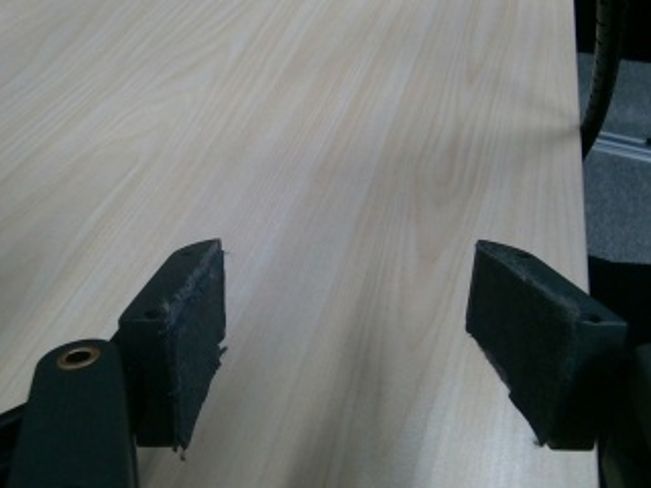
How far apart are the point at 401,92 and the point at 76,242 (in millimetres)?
208

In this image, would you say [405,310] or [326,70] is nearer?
[405,310]

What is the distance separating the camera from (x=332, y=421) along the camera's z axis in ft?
0.521

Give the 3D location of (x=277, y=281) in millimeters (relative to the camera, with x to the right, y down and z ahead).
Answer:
(-21, 17, 194)

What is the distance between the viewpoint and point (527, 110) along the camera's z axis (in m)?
0.276

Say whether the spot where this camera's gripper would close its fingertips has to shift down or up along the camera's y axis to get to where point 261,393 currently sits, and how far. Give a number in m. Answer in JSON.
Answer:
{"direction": "down", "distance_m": 0.048}

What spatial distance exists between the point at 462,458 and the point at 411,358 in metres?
0.038

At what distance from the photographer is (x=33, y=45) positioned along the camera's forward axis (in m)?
0.306

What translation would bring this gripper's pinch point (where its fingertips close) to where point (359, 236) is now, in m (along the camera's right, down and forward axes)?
(0.010, -0.011, 0.097)

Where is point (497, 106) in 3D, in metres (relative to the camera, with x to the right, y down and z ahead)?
(0.107, -0.085, 0.278)

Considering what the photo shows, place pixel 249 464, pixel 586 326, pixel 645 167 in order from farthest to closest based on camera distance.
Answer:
1. pixel 645 167
2. pixel 249 464
3. pixel 586 326

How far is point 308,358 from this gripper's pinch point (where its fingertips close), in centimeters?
7.1

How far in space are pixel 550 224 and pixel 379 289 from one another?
0.313 feet

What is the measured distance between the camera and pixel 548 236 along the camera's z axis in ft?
0.706

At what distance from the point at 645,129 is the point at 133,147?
159.2cm

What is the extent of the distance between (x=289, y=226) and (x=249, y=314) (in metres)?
0.050

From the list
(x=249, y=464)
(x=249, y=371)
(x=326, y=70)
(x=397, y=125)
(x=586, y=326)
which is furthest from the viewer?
(x=326, y=70)

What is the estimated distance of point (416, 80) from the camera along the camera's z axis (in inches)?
11.52

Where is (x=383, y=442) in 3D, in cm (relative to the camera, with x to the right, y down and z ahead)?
(2.0, 7.0, 15.6)

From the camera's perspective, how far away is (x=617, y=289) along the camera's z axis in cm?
30.5

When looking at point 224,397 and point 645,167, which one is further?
point 645,167

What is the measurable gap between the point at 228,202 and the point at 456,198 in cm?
11.6

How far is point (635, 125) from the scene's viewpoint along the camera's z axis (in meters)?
1.380

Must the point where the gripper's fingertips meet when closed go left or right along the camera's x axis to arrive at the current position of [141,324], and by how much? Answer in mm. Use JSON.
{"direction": "left", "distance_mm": 35}

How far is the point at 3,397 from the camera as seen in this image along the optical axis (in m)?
0.159

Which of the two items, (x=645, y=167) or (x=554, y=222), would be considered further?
(x=645, y=167)

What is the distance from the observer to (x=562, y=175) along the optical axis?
0.242 metres
